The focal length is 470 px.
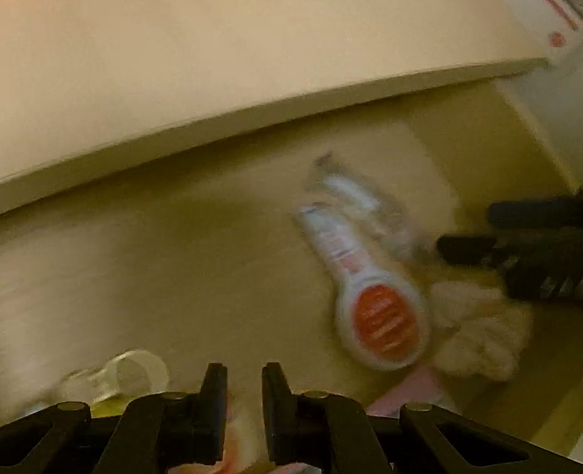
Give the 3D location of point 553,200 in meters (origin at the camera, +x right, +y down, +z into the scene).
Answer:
(0.176, -0.026, 0.281)

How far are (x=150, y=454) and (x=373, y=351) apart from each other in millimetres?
223

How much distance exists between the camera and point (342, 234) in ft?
0.996

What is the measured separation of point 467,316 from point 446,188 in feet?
0.383

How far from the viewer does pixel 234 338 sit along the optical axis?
253mm

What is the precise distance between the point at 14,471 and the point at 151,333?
18.0cm

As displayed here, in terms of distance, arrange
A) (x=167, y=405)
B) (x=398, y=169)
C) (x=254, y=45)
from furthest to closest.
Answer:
1. (x=398, y=169)
2. (x=254, y=45)
3. (x=167, y=405)

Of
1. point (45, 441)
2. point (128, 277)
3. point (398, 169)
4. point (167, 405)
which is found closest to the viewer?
point (45, 441)

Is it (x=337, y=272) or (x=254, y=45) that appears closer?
(x=254, y=45)

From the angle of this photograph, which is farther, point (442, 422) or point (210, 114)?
point (210, 114)

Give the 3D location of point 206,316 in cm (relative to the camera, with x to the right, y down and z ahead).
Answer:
(-4.6, 4.3, 25.2)

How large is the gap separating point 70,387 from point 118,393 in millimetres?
25

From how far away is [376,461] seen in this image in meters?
0.072

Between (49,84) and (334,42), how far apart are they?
0.401 ft

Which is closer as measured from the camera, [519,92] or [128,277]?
[128,277]

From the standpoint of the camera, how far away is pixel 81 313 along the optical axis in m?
0.225

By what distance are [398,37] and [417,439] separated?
0.199 m

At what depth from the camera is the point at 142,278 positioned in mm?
246

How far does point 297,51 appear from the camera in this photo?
0.186 m

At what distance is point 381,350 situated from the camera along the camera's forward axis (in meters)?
0.281

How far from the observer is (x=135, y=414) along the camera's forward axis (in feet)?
0.281

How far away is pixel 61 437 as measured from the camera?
0.236ft

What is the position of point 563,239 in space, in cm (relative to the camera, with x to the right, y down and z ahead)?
(13.2, 0.0, 20.0)
